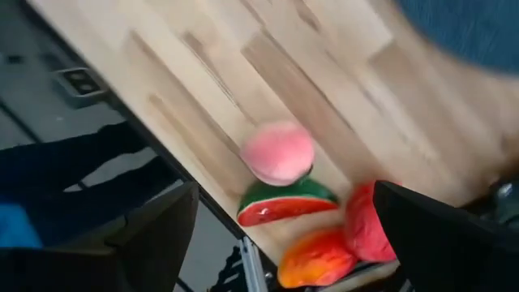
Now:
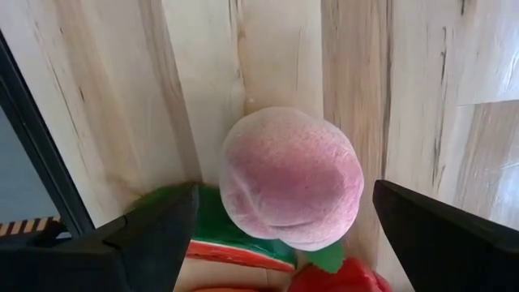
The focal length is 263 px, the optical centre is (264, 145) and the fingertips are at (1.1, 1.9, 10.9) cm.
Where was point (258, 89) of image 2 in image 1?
[256, 119]
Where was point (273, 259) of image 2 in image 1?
[320, 199]
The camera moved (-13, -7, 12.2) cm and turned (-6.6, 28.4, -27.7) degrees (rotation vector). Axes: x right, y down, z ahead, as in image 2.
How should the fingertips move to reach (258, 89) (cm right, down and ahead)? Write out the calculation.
Same point in image 1: (256, 119)
Lens distortion: small
Corrected for the turn = (256, 119) rotated by (6.6, -28.4, 27.7) degrees = (140, 47)
Disparity in x = 140 - 258 = -118 px
Pixels from centre = 140 - 264 = -124 px
Depth = (focal length * move right - pixels from centre * move ahead) / disparity = (263 * (-13) - (-124) * 12.2) / (-118) = (-3419 - (-1512.8)) / (-118) = -1906.2 / (-118) = 16.2 cm
Right of the camera = (x - centre x) * depth / focal length = (258 - 264) * 16.2 / 263 = -0.4 cm
Down from the camera = (y - centre y) * depth / focal length = (89 - 145) * 16.2 / 263 = -3.4 cm
From the fingertips = (right, down, depth) - fingertips = (-0.4, -3.4, 16.2) - (1.1, 1.9, 10.9) = (-1.5, -5.3, 5.3) cm
Between the fingers? no
